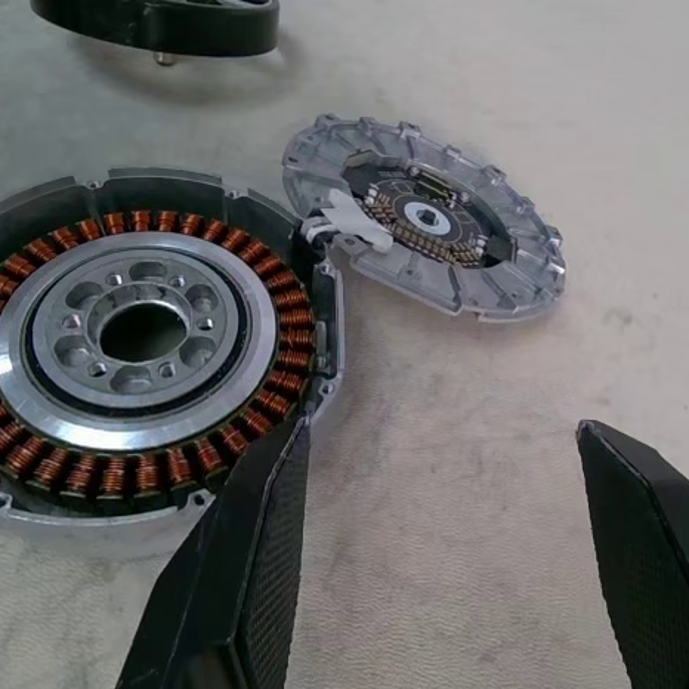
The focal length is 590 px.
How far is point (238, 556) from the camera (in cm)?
7.0
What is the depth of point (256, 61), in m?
0.232
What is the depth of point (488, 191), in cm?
19.8
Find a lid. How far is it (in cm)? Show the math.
Position in the image: (432, 222)
Endpoints: (287, 146), (562, 291)
Size in pixels = √((562 - 287)² + (291 - 146)²) = 311 px
Actual size ≈ 8.8 cm
Depth = focal length · actual size / size in pixels = 590 · 8.8 / 311 = 16.7 cm
